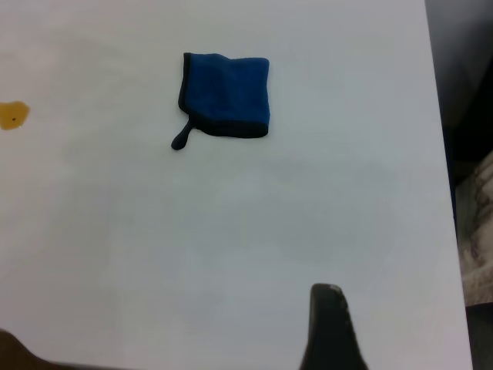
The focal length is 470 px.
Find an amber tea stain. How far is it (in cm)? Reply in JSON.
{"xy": [13, 115], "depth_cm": 58.1}
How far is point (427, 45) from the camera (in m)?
0.634
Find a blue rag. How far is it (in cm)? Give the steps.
Pixel: (227, 95)
Opposite edges: (178, 101), (268, 104)
Span in the image = √((268 - 178)² + (104 - 101)²) = 90 px
Physical span ≈ 11.2 cm
Distance from the camera = focal length · physical span / span in the image = 470 · 11.2 / 90 = 58.5 cm
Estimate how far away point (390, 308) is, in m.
0.469
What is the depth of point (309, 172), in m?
0.542
